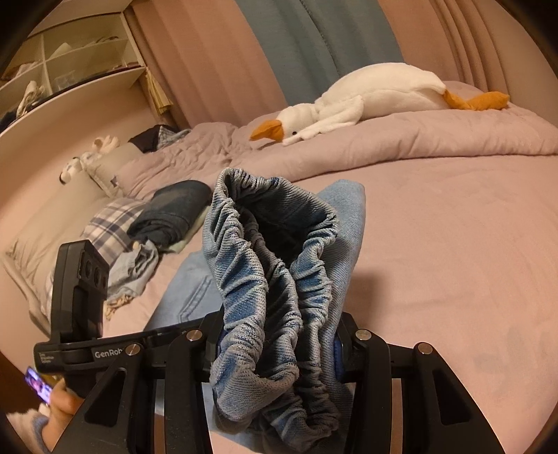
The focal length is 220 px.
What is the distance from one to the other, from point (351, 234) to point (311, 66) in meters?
1.261

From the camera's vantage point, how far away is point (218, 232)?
8.7 cm

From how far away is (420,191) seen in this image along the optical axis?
0.982ft

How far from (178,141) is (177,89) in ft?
1.788

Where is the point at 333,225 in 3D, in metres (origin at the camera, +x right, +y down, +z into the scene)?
(0.027, -0.007, 0.103)

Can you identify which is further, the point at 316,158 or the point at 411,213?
the point at 316,158

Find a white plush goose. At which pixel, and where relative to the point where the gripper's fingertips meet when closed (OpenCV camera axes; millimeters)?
(370, 94), offset (262, -449, 344)

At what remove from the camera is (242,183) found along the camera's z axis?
0.297ft

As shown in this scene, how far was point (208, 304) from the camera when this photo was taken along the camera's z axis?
0.611ft

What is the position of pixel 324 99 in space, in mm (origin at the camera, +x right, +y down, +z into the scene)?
(166, -503, 645)

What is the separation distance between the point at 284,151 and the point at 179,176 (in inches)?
22.14

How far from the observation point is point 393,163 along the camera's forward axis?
1.319 ft

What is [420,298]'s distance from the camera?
0.586ft

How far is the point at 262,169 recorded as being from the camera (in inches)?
21.45

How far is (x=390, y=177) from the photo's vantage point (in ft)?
1.202

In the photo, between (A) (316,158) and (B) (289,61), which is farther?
(B) (289,61)

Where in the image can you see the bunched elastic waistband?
(272, 279)

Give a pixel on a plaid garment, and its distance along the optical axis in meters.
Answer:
(112, 224), 0.601 meters

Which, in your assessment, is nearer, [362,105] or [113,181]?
[362,105]

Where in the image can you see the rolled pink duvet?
[453, 136]

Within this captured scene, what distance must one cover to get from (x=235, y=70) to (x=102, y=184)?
107.0 centimetres
